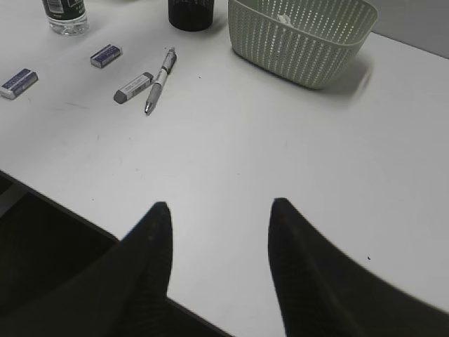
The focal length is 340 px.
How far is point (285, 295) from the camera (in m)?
0.10
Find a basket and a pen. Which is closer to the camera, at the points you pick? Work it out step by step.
Basket: pixel (304, 41), depth ≈ 45.8 cm
Pen: pixel (170, 59), depth ≈ 52.3 cm
Compare the depths: 45.8 < 52.3
Closer: basket
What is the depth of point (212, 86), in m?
0.50
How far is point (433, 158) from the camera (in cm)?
45.0
